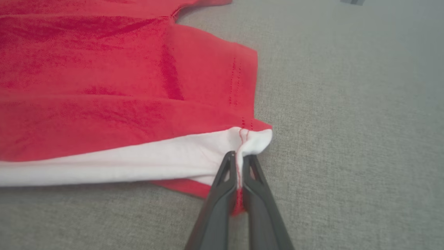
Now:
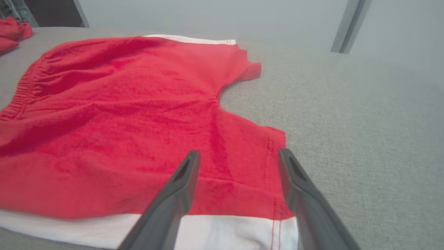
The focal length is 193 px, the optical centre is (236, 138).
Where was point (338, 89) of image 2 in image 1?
[350, 49]
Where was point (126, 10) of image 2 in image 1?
out of view
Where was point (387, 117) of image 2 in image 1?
[417, 93]
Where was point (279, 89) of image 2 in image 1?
[263, 48]
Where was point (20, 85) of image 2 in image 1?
out of view
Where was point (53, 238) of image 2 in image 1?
out of view
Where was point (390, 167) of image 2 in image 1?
[423, 177]
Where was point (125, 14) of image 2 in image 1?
out of view
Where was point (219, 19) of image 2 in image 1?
out of view
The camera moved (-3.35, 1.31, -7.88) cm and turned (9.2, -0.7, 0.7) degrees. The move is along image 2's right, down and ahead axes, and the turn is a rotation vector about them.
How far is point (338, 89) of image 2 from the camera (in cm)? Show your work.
In image 1: (350, 49)
Lens distortion: small
Without the rotation = (350, 49) rotated by (-9.2, 0.7, -0.7) degrees = (346, 83)
Parallax in x = 346 - 338 = 8 px, too small to triangulate
Depth by eye ~ 28.1 cm
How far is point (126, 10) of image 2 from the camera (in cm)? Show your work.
In image 1: out of view, so can't triangulate
Depth by eye ~ 68.5 cm
